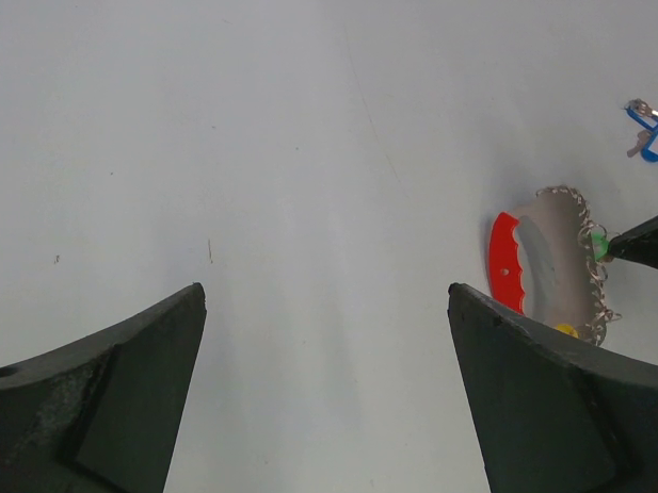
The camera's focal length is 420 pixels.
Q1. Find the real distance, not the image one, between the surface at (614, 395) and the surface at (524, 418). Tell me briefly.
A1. Close to 3.4 cm.

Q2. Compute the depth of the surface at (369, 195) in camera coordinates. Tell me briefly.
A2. Roughly 43.2 cm from the viewpoint.

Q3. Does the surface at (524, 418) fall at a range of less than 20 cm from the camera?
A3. yes

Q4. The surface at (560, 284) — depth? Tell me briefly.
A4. Estimated at 40.2 cm.

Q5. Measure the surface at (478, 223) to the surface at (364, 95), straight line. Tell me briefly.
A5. approx 19.8 cm

